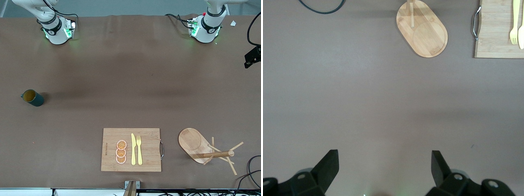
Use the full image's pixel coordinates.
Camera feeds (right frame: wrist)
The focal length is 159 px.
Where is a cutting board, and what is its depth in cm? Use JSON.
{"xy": [498, 29], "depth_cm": 56.1}
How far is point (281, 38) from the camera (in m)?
0.598
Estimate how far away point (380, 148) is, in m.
0.665
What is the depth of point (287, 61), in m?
0.612
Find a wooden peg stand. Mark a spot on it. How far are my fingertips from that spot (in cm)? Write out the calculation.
Where the fingertips would meet: pixel (384, 159), depth ~ 16.4 cm
Wooden peg stand: pixel (422, 27), depth ~ 57.4 cm
Ahead = object depth - fingertip depth = 57.4 - 16.4 = 41.0 cm
Right of the fingertips ~ 11.2 cm
Down from the fingertips ~ -32.4 cm
Distance = sqrt(ahead**2 + right**2 + down**2) = sqrt(41.0**2 + 11.2**2 + (-32.4)**2) = 53.4 cm
